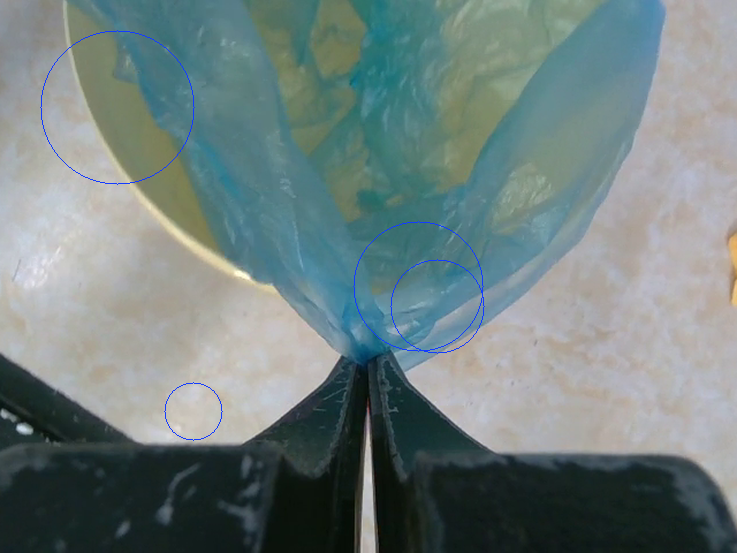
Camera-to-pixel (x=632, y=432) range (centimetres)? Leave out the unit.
45.5
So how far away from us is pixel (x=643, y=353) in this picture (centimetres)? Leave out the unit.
46.2
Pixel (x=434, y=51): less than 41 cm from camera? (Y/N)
Y
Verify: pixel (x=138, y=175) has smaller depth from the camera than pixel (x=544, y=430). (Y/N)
Y
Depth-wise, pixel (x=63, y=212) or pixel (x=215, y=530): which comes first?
pixel (x=215, y=530)
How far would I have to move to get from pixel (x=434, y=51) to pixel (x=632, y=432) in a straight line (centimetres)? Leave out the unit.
38.8
